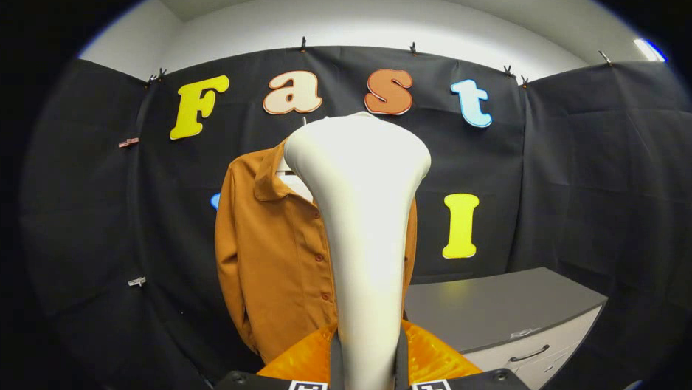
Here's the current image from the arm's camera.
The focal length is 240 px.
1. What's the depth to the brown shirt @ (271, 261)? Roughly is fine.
46 cm
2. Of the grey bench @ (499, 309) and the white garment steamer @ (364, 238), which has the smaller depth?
the white garment steamer
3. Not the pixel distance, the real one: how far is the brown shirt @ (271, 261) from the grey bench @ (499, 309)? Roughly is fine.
51 cm
